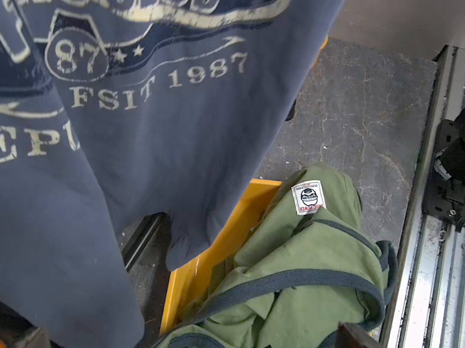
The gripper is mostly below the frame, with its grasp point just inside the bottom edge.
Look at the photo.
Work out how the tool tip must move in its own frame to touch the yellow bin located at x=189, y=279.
left by 0.1 cm, down by 24.5 cm and forward by 27.7 cm
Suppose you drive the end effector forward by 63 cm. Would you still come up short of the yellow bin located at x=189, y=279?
no
